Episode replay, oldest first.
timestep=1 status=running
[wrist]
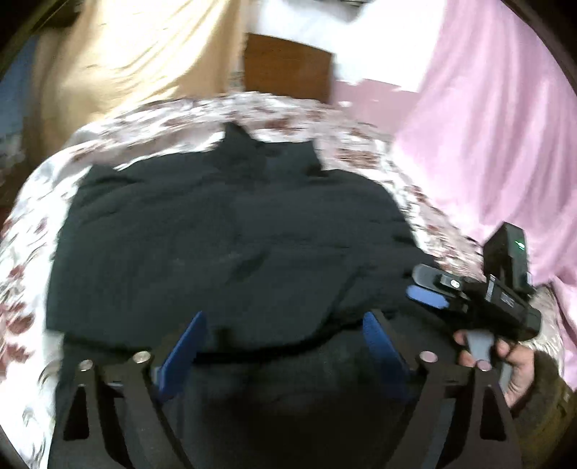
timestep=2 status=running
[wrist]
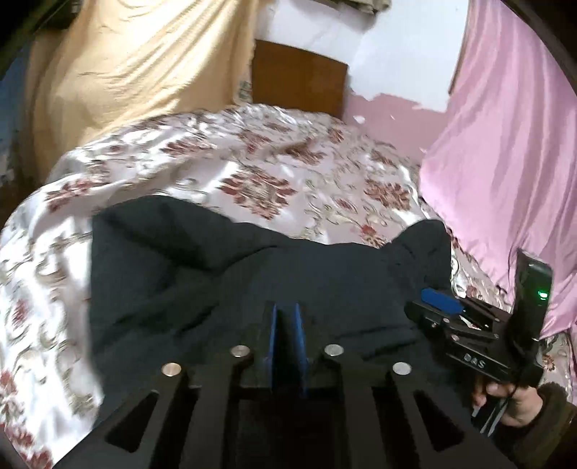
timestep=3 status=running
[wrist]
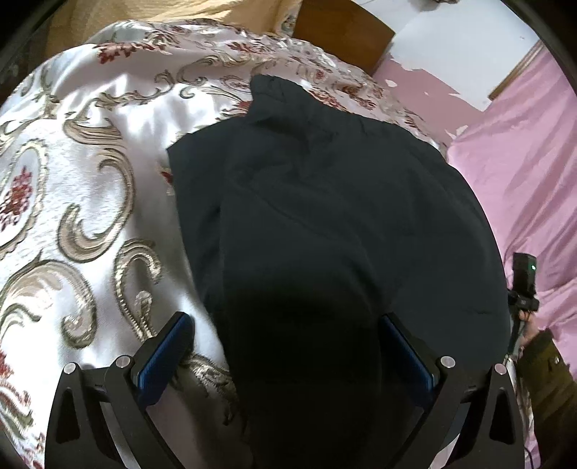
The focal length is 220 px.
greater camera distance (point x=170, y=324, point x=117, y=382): point x=170, y=324
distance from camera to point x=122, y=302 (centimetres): 7.4
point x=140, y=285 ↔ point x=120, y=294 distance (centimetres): 1.1
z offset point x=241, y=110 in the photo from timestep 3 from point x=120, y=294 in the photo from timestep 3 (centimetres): 11.5
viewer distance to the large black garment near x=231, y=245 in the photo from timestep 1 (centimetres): 25.1
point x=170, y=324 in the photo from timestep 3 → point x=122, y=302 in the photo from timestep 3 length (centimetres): 2.3
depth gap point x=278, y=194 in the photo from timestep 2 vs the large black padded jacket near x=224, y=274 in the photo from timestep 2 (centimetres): 25.9
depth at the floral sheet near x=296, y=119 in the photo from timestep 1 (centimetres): 81.1
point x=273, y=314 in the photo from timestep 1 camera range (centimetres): 20.0
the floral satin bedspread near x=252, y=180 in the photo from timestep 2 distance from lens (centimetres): 44.5
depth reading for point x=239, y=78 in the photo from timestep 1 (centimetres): 112.4
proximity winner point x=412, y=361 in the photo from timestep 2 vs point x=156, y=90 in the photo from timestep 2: point x=412, y=361 in the photo from timestep 2
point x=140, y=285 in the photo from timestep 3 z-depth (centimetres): 8.3
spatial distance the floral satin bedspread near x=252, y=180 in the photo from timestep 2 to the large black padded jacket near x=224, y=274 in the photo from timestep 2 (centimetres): 31.3
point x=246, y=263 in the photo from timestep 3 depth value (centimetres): 9.1
